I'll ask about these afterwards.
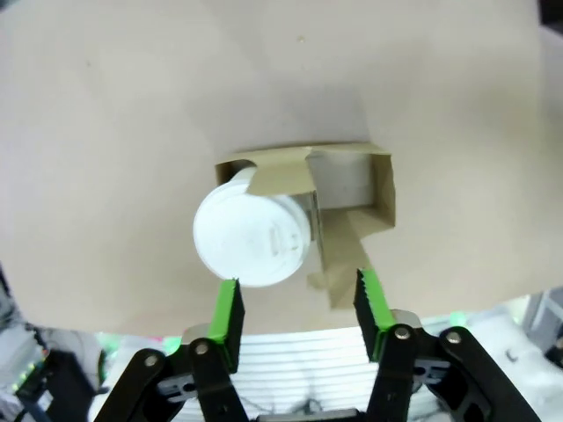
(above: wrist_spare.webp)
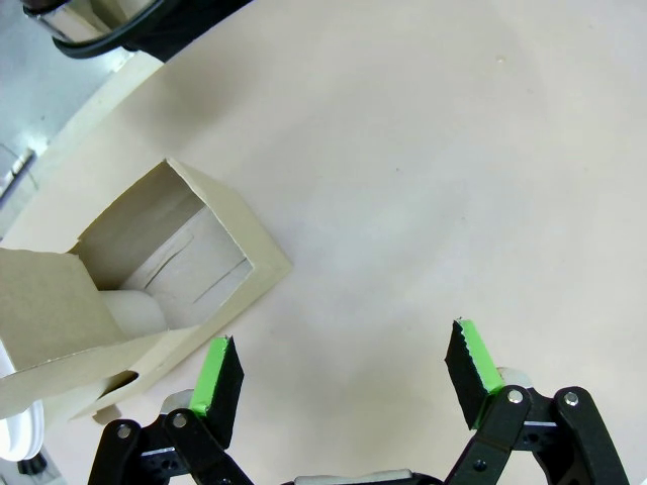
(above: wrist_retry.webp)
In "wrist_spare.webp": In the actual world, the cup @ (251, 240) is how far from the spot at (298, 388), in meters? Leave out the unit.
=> 0.609
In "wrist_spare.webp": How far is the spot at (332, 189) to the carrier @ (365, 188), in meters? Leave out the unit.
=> 0.043
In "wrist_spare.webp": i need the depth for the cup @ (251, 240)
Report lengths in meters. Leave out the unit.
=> 0.239
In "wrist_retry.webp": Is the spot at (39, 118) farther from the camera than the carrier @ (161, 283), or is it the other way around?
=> spot at (39, 118)
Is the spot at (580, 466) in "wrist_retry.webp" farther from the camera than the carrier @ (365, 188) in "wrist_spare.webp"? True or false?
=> false
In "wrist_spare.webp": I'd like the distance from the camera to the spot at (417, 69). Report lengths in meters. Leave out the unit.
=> 0.350
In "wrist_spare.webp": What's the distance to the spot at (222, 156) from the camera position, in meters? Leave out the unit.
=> 0.390
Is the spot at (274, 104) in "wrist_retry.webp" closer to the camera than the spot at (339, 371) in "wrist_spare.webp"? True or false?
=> true
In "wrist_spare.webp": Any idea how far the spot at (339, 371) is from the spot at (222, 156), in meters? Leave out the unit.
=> 0.567
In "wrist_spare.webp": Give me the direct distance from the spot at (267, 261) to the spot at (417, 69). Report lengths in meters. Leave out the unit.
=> 0.305
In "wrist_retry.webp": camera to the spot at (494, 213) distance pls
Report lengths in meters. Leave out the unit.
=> 0.247
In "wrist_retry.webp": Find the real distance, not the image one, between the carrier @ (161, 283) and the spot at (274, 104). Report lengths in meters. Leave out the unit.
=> 0.174
